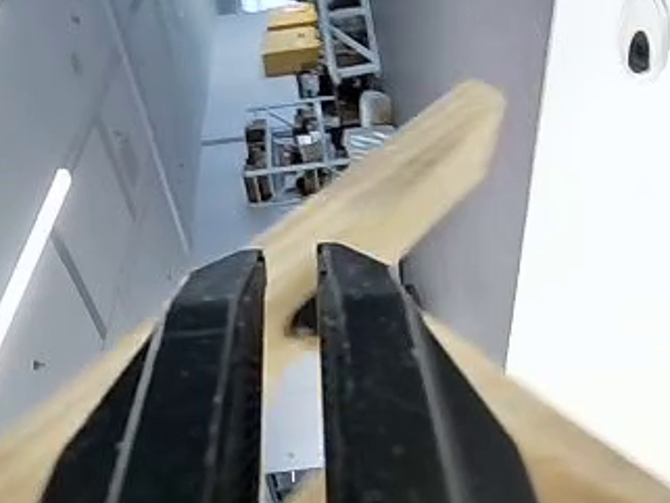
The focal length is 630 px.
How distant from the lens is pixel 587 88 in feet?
1.48

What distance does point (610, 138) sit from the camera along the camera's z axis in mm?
434

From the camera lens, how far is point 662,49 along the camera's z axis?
36.4 centimetres

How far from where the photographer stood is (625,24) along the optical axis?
396 millimetres

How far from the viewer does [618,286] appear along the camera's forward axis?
17.97 inches

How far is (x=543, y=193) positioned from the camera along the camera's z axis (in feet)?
1.82

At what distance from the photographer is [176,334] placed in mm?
70

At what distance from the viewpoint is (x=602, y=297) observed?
19.05 inches

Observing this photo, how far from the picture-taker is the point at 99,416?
0.214 ft
